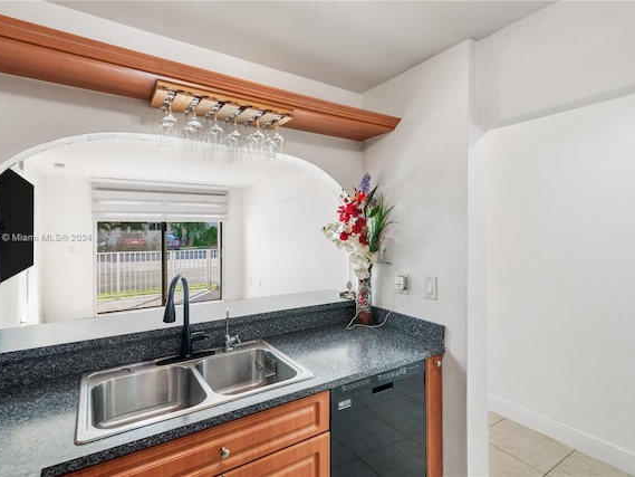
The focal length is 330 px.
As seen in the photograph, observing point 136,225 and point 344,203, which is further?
point 136,225

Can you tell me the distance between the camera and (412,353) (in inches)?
63.9

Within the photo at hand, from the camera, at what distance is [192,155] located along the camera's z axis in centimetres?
362

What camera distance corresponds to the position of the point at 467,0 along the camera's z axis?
1354 millimetres

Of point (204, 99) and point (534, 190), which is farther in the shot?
point (534, 190)

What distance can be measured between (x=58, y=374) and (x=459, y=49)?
234 cm

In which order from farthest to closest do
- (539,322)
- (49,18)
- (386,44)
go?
(539,322)
(386,44)
(49,18)

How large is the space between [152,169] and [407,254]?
382 centimetres

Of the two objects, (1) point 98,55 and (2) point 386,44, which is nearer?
(1) point 98,55

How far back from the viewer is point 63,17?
1.30 metres

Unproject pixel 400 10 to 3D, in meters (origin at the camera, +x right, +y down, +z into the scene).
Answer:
(0.34, -0.96, 1.39)

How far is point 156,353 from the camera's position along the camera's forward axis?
1503 mm

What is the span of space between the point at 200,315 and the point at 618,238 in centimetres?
251

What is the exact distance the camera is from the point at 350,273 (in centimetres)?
242

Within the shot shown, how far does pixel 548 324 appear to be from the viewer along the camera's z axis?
7.75ft

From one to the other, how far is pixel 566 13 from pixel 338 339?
1767 mm

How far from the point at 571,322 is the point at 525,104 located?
1568 mm

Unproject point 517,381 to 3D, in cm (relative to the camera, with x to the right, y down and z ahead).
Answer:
(150, 107, 253)

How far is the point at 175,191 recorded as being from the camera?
221 inches

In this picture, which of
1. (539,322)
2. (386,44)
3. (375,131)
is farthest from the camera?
(539,322)

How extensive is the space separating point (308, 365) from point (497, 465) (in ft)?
5.03

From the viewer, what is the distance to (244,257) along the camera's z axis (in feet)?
21.3

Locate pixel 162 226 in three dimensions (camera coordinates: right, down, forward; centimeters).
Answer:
(-268, -21, 555)
